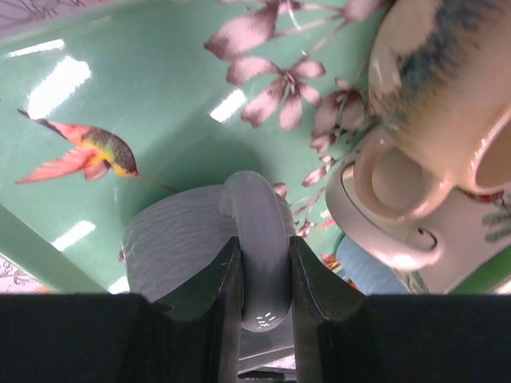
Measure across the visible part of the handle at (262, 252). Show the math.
Actual size: about 6.1 cm
Edges: (246, 170), (277, 325)
Apparent size = sqrt((277 - 246)^2 + (325 - 170)^2) = 158 px
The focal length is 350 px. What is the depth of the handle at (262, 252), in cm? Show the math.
Depth = focal length * actual size / apparent size = 350 * 6.1 / 158 = 13.5 cm
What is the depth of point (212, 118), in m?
0.179
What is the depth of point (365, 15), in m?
0.173
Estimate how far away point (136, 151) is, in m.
0.173
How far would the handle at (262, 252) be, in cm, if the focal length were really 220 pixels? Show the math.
Depth = focal length * actual size / apparent size = 220 * 6.1 / 158 = 8.5 cm
